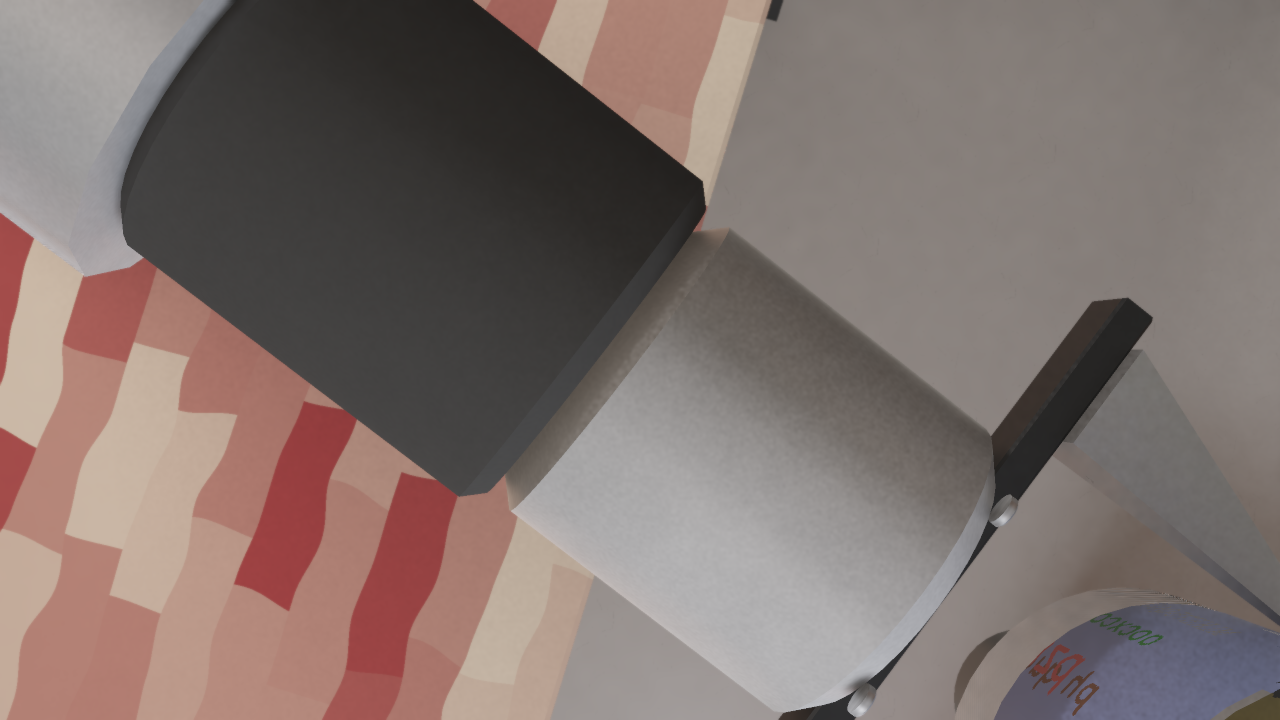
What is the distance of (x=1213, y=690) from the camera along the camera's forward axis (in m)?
0.194

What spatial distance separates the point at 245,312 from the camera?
0.199 meters

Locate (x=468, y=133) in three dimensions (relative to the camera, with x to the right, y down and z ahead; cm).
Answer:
(-2.3, -3.0, 18.8)

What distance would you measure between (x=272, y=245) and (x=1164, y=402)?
134 mm

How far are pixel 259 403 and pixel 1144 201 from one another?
3.904ft

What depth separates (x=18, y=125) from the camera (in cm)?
18.3

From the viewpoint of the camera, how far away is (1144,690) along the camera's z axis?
206 millimetres

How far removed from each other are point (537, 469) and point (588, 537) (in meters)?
0.013

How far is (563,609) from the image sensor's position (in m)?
0.554

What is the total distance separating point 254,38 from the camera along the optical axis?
0.604 feet

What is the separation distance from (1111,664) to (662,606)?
0.073 metres

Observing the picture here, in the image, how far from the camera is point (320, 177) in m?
0.185

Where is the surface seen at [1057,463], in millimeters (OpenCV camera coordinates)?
(441, 109, 1489)

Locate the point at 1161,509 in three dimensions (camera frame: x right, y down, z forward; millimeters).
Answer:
(80, 23, 217)

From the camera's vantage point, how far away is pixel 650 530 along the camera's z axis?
19.6 cm

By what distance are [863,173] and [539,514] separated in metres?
1.349

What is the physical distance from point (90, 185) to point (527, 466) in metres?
0.070

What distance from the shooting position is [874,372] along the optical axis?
0.204 meters
